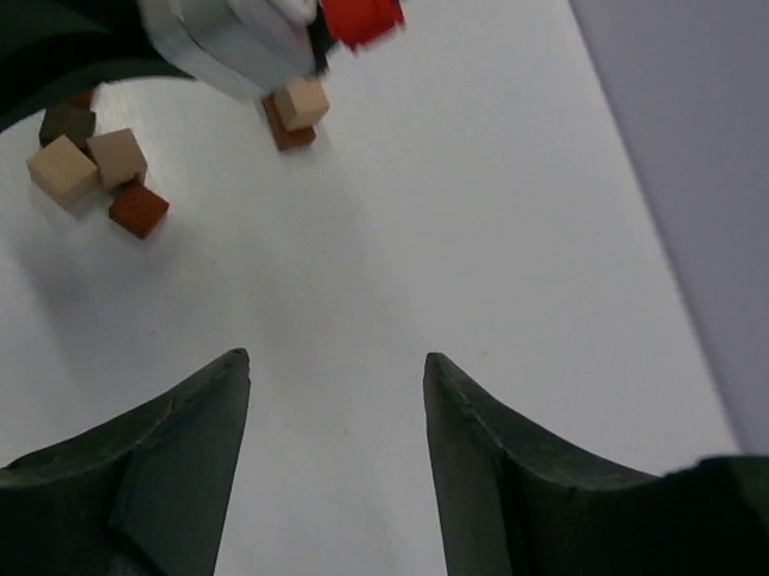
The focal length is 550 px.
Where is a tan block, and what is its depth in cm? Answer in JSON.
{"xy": [62, 172], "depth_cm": 34.6}
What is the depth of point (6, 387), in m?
0.34
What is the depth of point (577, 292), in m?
0.56
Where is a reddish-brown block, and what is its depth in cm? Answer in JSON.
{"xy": [137, 208], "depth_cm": 37.7}
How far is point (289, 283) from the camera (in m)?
0.43
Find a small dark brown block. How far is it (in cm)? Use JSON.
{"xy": [69, 120], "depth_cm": 36.9}
